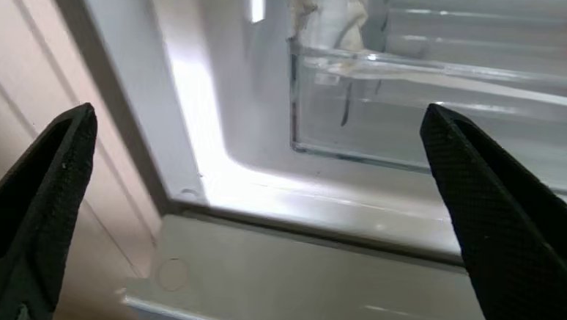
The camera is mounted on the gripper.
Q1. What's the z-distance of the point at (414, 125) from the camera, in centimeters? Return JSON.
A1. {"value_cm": 26.3}

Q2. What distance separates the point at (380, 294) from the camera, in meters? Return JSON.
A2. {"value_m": 0.286}

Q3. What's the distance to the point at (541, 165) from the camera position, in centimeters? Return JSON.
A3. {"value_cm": 26.4}

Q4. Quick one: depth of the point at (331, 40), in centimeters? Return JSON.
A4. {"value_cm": 22.0}

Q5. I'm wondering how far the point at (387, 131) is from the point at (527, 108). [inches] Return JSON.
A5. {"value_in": 2.7}

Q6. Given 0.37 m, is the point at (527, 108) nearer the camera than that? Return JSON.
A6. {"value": true}

